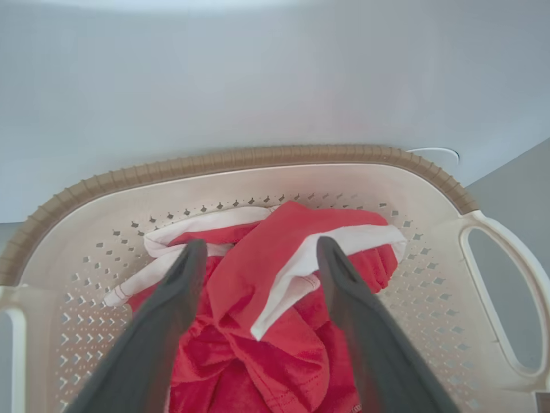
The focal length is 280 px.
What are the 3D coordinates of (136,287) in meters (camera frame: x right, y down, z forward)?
(-0.102, 0.059, 0.201)

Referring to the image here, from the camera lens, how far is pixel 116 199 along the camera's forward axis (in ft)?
0.553

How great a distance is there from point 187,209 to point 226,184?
0.114 feet

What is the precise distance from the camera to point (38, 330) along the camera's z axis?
0.560 feet

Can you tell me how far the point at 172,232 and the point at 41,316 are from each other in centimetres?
10.0

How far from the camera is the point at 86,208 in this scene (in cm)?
16.4

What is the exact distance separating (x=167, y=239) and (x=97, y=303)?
74 mm

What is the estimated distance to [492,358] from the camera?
6.32 inches

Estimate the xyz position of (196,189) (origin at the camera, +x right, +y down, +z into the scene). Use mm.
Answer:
(-52, -11, 183)

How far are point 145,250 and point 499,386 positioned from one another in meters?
0.240

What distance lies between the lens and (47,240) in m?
0.162

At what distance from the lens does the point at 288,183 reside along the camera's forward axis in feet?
0.638

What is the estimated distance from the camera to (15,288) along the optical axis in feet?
0.518

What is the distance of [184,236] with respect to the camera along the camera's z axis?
204mm
